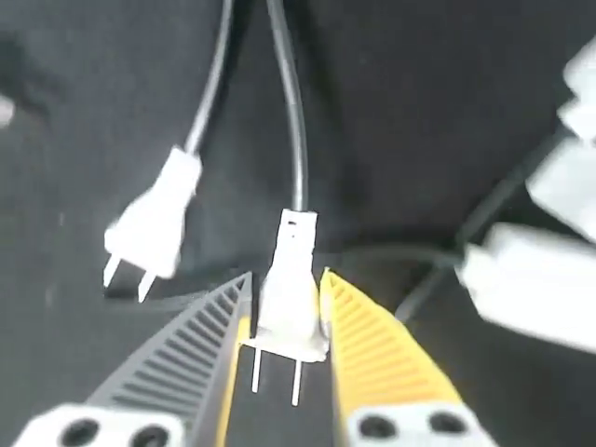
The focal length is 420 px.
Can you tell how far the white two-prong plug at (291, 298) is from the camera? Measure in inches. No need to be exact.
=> 5 in
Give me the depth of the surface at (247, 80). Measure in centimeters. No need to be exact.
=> 12 cm
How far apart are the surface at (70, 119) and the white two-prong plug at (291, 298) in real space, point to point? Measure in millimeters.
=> 83 mm
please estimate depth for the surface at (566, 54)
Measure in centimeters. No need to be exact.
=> 12 cm
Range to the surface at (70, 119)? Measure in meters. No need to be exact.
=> 0.12 m
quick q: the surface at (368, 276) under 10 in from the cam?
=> yes
